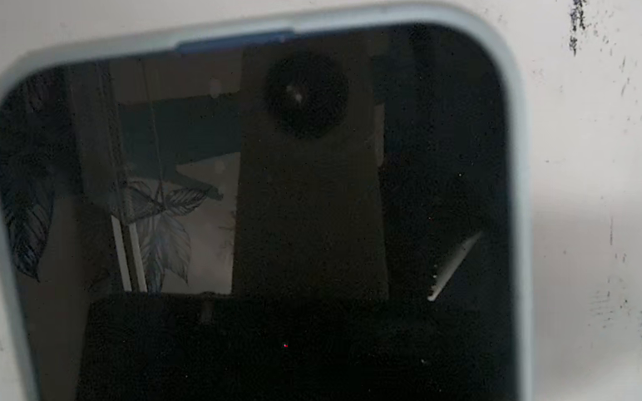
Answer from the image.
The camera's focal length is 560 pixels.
The point at (518, 270) and the point at (415, 257): distance, in m? Roughly 0.013 m.
Looking at this photo, is the point at (614, 192) farther from the camera than the point at (120, 231)? Yes.
Estimate the distance from the camera to the point at (442, 71). (in m) Roughly 0.072 m.
Please tell me the depth of the point at (135, 219) as seen from the camera. (in m) Roughly 0.074 m.
please estimate depth for the point at (85, 166)
(in m) Roughly 0.073 m.
So is the point at (415, 257) further from the camera than 0.043 m, would you say? Yes.
Guess how far the point at (518, 270) is from the lens. (in m) Roughly 0.075 m.
What is the Euclidean distance between the point at (614, 192) and the point at (85, 166), in m? Roughly 0.473 m.
